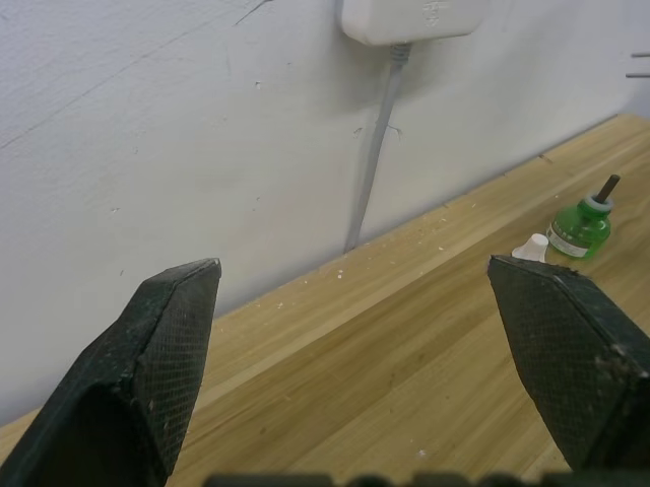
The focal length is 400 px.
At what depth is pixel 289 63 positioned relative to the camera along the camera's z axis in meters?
0.215

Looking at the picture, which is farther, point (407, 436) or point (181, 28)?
point (407, 436)

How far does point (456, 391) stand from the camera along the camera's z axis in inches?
10.20

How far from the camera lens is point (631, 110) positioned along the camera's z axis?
61.2 cm

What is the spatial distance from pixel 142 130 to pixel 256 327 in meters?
0.156

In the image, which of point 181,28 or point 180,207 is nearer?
point 181,28

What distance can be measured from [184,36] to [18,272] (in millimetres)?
140

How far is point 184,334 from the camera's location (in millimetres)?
77

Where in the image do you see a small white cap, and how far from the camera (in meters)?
(530,249), 0.316 meters

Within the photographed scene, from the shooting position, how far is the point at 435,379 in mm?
265

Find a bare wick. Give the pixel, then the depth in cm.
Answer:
(606, 189), 32.4 cm

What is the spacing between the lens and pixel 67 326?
9.18 inches

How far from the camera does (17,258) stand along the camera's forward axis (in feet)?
0.631

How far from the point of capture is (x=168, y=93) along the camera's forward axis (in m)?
0.188

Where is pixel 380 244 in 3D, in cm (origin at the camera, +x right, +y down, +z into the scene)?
(4.9, 0.2, 35.8)

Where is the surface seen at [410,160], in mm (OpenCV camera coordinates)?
(72, -68, 337)

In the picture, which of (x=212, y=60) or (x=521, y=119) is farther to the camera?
(x=521, y=119)

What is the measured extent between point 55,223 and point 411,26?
8.08 inches
